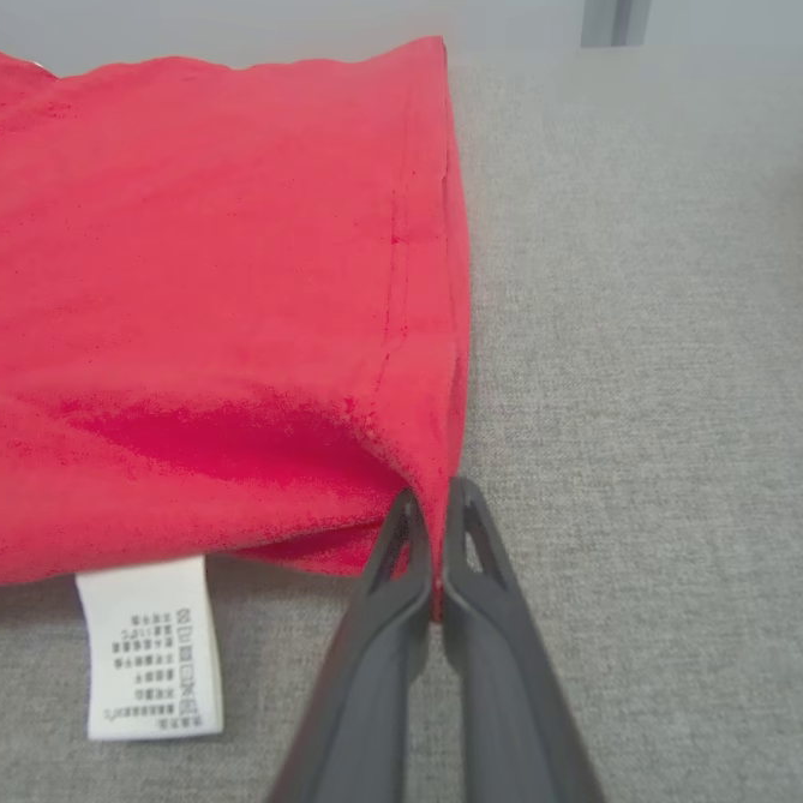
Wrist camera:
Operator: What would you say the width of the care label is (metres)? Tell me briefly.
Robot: 0.024m or so.
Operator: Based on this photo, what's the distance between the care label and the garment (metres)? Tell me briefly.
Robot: They're about 0.113m apart.
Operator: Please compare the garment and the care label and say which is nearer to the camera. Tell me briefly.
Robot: The care label is nearer the lens.
